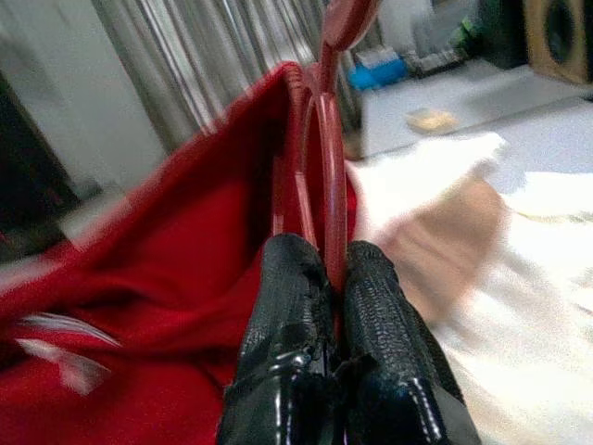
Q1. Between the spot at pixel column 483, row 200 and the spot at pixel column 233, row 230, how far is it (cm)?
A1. 16.5 centimeters

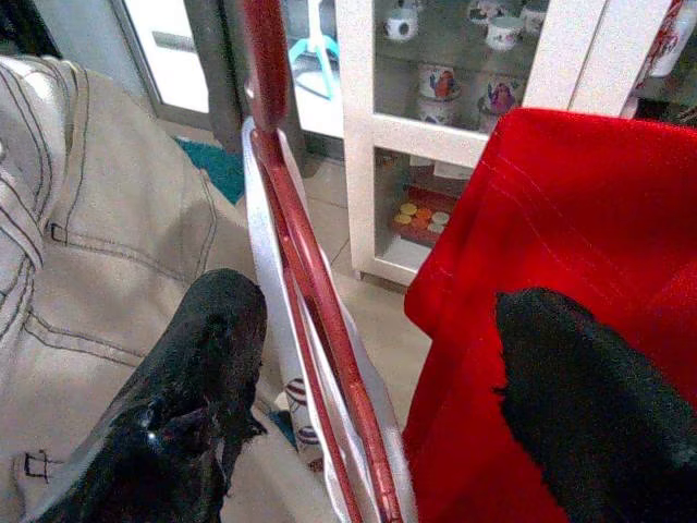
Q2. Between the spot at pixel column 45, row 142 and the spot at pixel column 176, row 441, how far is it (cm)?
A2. 18.2 centimeters

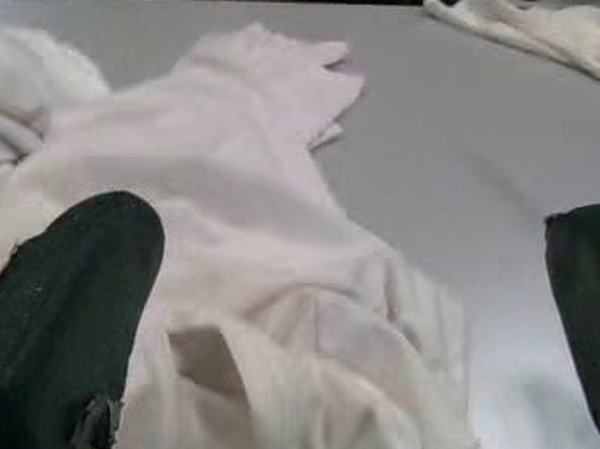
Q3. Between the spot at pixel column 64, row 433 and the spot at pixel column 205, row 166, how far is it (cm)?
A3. 24.7 centimeters

